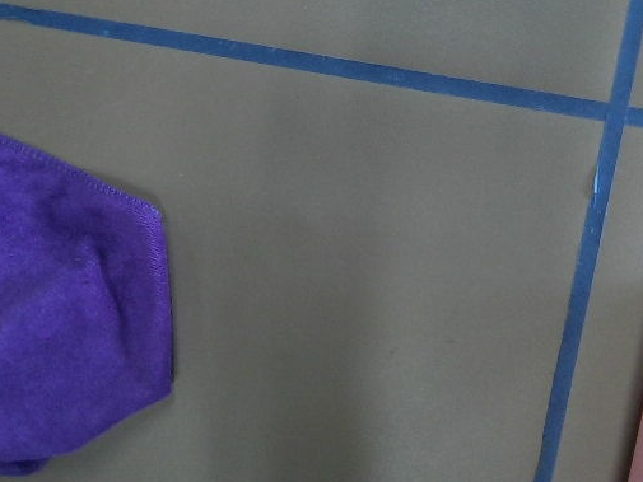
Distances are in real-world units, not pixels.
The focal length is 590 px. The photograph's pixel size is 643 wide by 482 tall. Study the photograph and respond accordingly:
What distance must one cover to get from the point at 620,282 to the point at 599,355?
0.041m

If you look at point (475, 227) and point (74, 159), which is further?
point (74, 159)

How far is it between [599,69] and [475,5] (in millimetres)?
75

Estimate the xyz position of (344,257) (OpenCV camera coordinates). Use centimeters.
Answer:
(1.3, 0.9, 33.3)

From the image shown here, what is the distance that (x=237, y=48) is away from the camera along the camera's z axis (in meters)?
0.334

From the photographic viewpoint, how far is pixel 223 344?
1.131 feet

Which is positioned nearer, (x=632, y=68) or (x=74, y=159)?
(x=632, y=68)

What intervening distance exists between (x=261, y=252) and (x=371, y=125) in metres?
0.095

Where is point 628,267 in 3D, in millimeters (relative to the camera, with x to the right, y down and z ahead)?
(166, 15, 314)

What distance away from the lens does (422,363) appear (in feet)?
1.084

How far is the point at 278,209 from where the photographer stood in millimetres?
336

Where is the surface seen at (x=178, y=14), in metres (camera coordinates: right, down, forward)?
(-0.082, -0.130, 0.337)

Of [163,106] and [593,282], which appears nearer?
[593,282]

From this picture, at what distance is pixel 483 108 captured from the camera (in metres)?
0.319

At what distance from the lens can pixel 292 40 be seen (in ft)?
1.082

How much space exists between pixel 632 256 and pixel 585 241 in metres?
0.026

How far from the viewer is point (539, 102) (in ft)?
1.034

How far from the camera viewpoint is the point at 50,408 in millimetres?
316

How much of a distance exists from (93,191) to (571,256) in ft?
0.886

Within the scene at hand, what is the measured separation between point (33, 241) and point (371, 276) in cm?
19.4

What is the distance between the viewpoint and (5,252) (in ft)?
1.104
